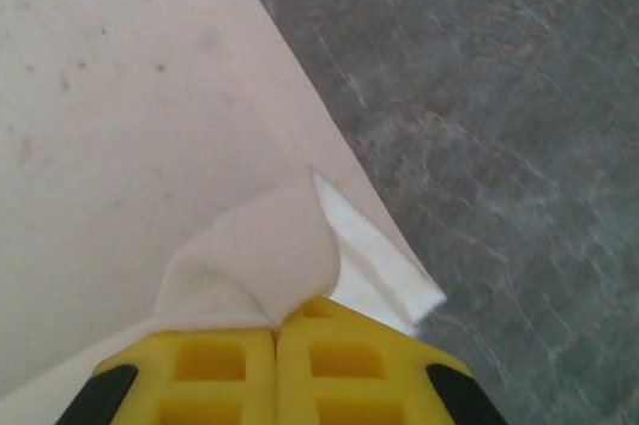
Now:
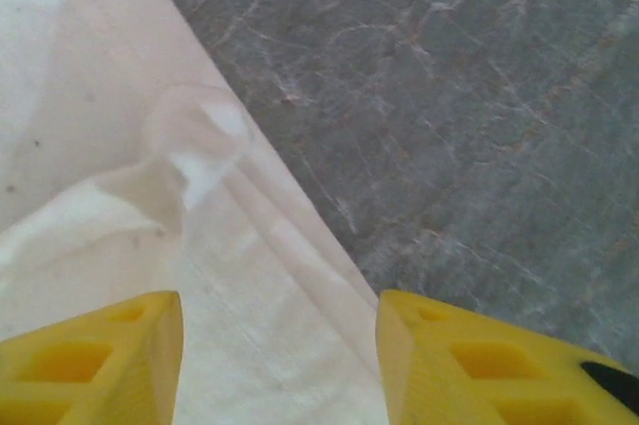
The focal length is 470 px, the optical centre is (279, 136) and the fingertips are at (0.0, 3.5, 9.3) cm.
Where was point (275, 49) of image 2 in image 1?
out of view
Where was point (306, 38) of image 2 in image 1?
out of view
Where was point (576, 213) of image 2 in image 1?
[579, 116]
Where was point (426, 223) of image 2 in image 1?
[430, 106]
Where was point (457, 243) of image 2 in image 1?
[459, 128]
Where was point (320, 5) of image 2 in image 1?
out of view
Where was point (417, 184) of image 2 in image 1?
[423, 71]
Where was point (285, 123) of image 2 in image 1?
[306, 6]
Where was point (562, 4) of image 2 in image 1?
out of view
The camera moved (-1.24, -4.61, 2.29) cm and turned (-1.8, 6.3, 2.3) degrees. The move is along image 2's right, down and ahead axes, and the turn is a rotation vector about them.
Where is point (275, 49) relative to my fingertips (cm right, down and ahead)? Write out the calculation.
Same point in image 1: out of view, so can't triangulate
Estimated depth: about 13.5 cm
Right of the camera = (x - centre x) * depth / focal length = (275 - 279) * 13.5 / 470 = -0.1 cm
Down from the camera = (y - centre y) * depth / focal length = (49 - 136) * 13.5 / 470 = -2.5 cm
From the fingertips = (right, down, depth) - fingertips = (-0.1, -2.5, 13.5) - (0.0, 3.5, 9.3) = (-0.1, -6.0, 4.2) cm
Between the fingers? no
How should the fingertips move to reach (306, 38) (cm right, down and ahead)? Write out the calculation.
Same point in image 1: out of view, so can't triangulate
Estimated depth: about 13.8 cm
Right of the camera = (x - centre x) * depth / focal length = (306 - 279) * 13.8 / 470 = 0.8 cm
Down from the camera = (y - centre y) * depth / focal length = (38 - 136) * 13.8 / 470 = -2.9 cm
From the fingertips = (right, down, depth) - fingertips = (0.8, -2.9, 13.8) - (0.0, 3.5, 9.3) = (0.8, -6.4, 4.5) cm
Between the fingers? no
